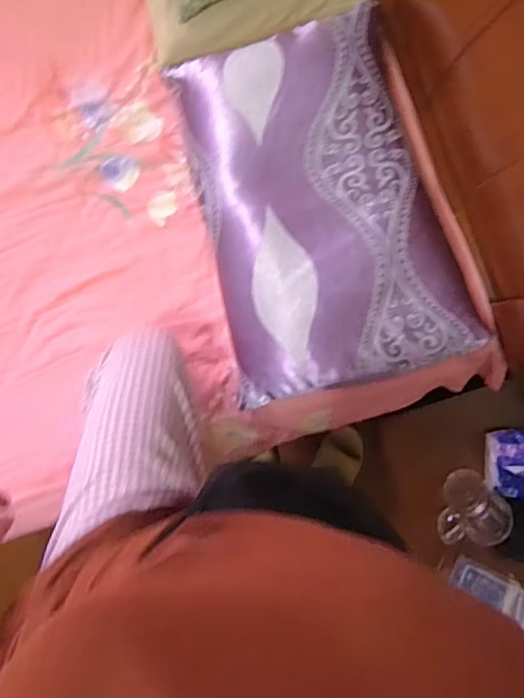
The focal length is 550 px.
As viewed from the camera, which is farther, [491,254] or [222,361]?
[222,361]

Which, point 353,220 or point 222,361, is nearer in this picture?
point 353,220

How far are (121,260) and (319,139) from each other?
406 millimetres

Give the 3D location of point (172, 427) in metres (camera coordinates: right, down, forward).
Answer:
(-0.107, 0.088, 0.746)

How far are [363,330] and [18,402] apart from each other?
60.0cm

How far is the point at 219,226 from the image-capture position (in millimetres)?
868

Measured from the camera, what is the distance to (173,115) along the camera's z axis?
0.946m

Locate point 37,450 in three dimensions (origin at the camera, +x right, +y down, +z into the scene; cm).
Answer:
(-35.6, 14.7, 99.3)

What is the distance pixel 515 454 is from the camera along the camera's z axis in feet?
2.970

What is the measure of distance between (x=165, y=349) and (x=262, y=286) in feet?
0.559

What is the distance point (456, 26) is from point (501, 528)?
2.452 ft

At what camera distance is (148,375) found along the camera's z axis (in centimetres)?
76.1

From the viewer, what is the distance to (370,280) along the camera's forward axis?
2.678ft

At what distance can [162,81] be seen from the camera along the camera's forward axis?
93.8 centimetres

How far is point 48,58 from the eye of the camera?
3.230ft

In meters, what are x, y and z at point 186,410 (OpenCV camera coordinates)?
(-0.094, 0.070, 0.783)

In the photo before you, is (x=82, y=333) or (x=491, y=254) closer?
(x=491, y=254)

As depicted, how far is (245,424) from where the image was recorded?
3.120ft

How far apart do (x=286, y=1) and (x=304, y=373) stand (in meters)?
0.627

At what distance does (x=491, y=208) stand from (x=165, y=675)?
71.9 cm

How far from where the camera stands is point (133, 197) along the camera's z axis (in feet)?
3.178
